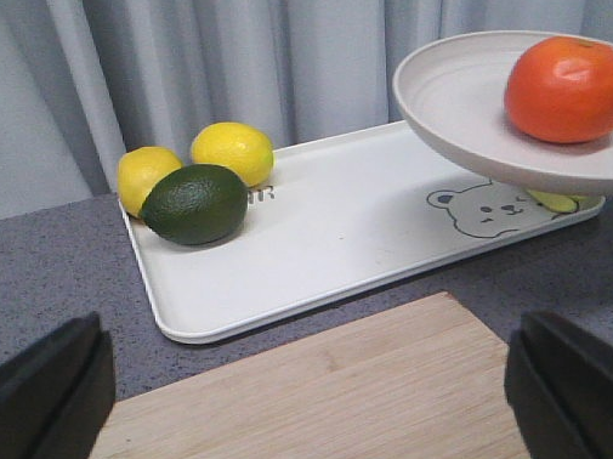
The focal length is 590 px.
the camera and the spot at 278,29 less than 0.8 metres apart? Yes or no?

Yes

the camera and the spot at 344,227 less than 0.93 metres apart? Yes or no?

Yes

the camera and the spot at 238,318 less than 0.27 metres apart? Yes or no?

No

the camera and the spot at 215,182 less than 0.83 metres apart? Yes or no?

Yes

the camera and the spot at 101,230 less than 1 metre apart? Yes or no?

Yes

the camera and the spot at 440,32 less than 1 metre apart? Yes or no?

Yes

